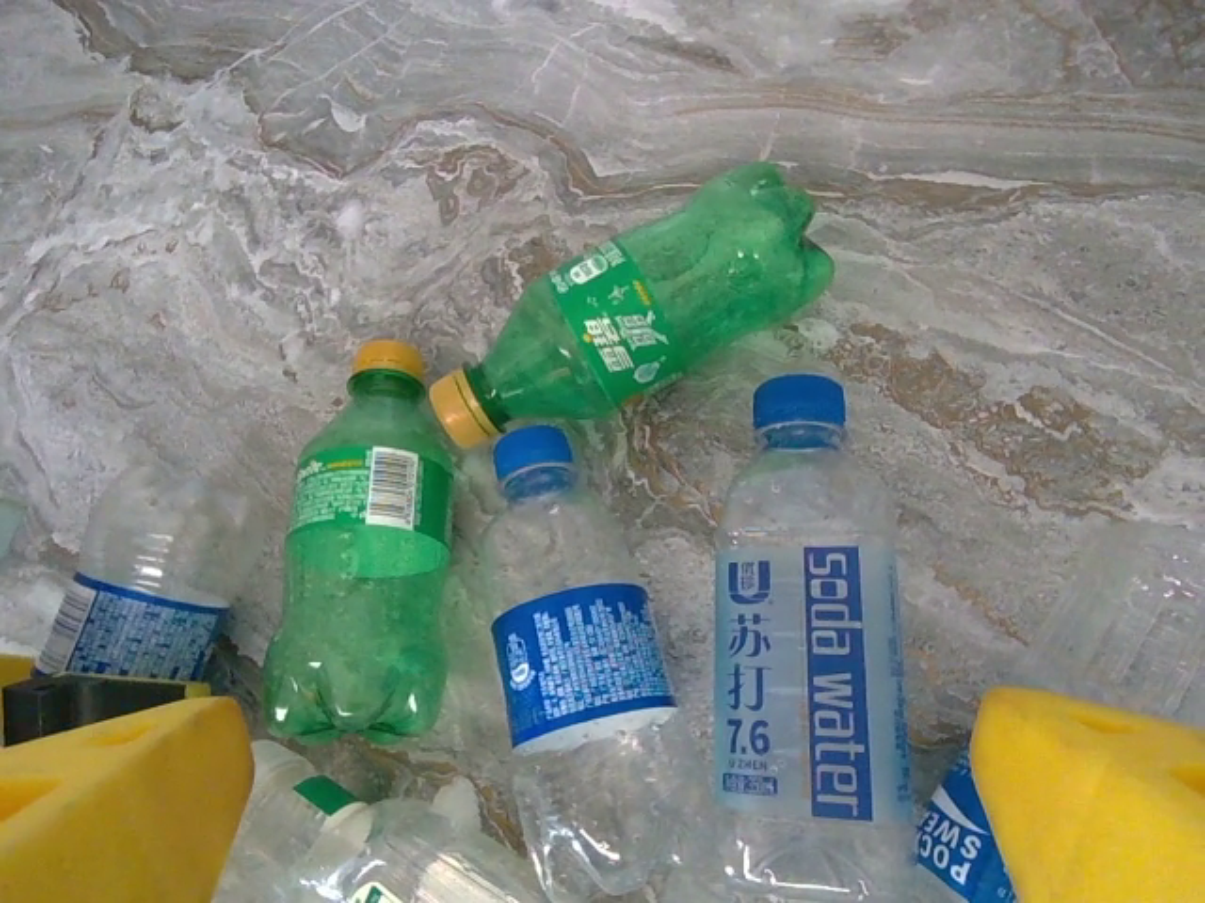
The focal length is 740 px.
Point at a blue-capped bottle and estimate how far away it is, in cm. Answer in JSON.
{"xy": [609, 772], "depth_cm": 21.2}
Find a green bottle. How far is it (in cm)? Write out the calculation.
Pixel: (616, 320)
Endpoints: (437, 416), (812, 216)
Size in the image = sqrt((812 - 437)**2 + (416 - 216)**2) = 425 px
True size ~ 15.8 cm
Distance = focal length * true size / size in the image = 740 * 15.8 / 425 = 27.5 cm
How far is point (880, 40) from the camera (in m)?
0.346
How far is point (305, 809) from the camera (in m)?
0.243
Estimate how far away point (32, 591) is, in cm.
35.0
